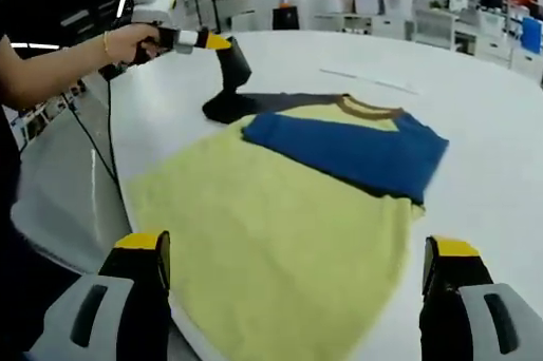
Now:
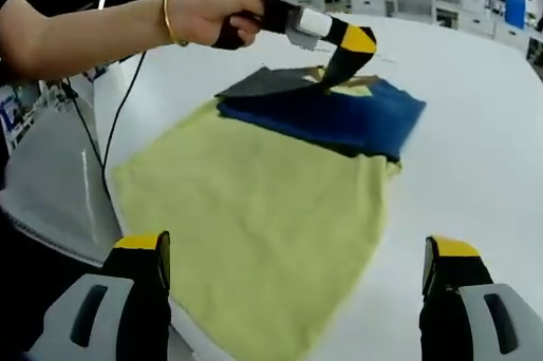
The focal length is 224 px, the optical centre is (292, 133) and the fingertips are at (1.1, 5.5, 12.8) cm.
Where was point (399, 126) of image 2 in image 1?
[423, 167]
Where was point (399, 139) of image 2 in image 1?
[423, 181]
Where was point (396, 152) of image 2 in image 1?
[420, 195]
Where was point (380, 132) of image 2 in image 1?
[405, 173]
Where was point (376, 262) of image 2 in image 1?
[396, 302]
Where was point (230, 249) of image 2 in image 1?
[252, 278]
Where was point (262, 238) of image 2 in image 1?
[285, 270]
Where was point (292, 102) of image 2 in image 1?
[317, 133]
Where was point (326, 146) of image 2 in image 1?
[352, 183]
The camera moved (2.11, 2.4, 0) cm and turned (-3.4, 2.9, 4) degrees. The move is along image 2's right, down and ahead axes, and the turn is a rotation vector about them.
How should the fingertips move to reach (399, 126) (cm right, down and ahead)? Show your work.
In image 1: (423, 167)
Lens distortion: too large to triangulate
Estimated depth ≈ 26.5 cm
Right of the camera ≈ 13.8 cm
Down from the camera ≈ -1.0 cm
Offset = (right, down, depth) − fingertips = (13.8, -1.0, 26.5) − (1.1, 5.5, 12.8) = (12.7, -6.5, 13.7) cm
Between the fingers? no
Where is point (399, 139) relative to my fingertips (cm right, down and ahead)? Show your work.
In image 1: (423, 181)
Lens distortion: too large to triangulate
Estimated depth ≈ 24.4 cm
Right of the camera ≈ 12.7 cm
Down from the camera ≈ 0.7 cm
Offset = (right, down, depth) − fingertips = (12.7, 0.7, 24.4) − (1.1, 5.5, 12.8) = (11.6, -4.8, 11.6) cm
Between the fingers? no
